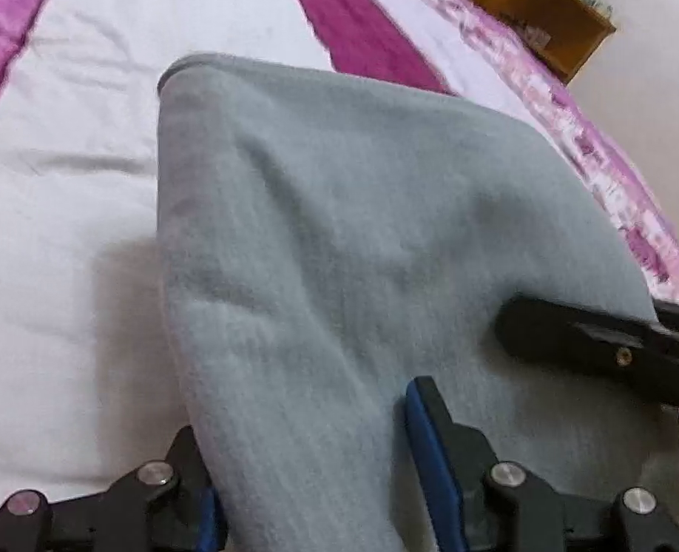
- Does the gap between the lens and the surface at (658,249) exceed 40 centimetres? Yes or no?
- yes
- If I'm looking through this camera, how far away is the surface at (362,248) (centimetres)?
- 12.2 centimetres from the camera.
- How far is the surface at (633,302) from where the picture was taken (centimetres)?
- That's 13.4 centimetres.
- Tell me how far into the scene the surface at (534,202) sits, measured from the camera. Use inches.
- The surface at (534,202) sits about 5.5 inches away.
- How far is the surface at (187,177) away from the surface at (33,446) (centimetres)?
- The distance is about 11.3 centimetres.
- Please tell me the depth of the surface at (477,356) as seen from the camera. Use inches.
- Maybe 5.0 inches.
